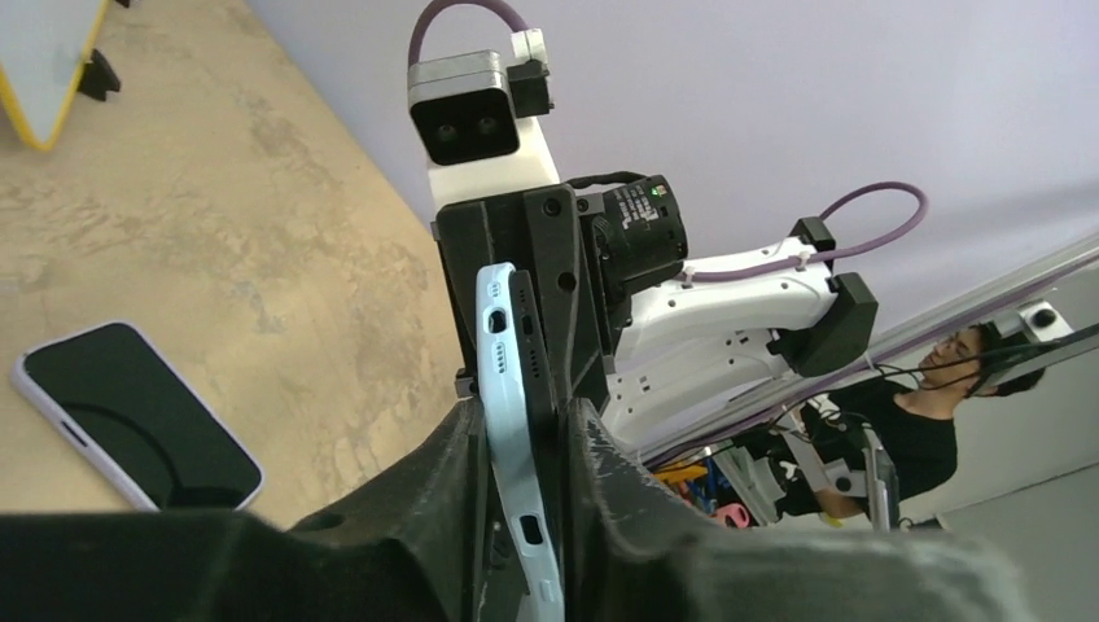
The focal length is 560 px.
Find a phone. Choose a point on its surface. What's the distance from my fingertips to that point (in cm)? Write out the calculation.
Where the fingertips would meet: at (528, 411), depth ≈ 14.8 cm
Phone: at (97, 379), depth ≈ 34.0 cm
Forward = object depth - fingertip depth = 34.0 - 14.8 = 19.2 cm
Right of the fingertips ≈ -27.6 cm
Down from the fingertips ≈ 1.4 cm
Straight-line distance = √(forward² + right² + down²) = √(19.2² + (-27.6)² + 1.4²) = 33.7 cm
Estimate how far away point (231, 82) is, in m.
0.605
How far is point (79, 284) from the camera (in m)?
0.369
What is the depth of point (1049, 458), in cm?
279.2
